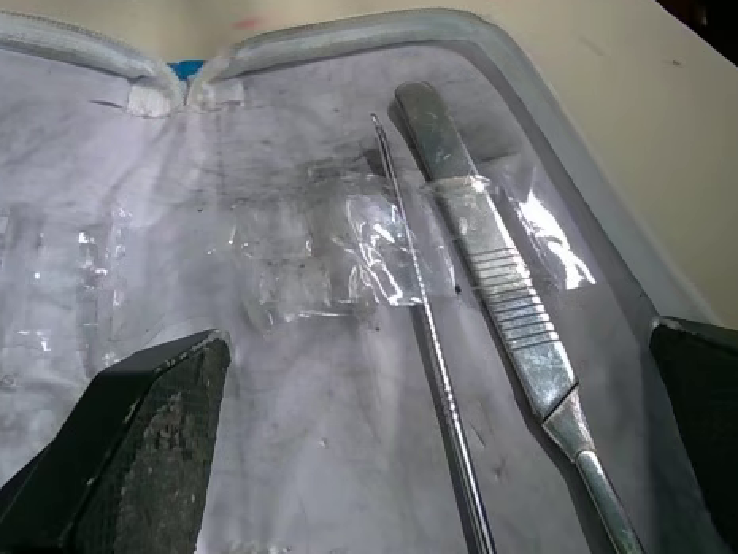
[request] Need the closer of the spot at <378, 186> and the spot at <561, 453> to the camera.
[reply] The spot at <561, 453>
[request] Is it the spot at <232, 499> or the spot at <211, 318> that's closer to the camera?
[reply] The spot at <232, 499>
[request] Work out whether the spot at <172, 550> or the spot at <556, 127> is the more distant one.
[reply] The spot at <556, 127>
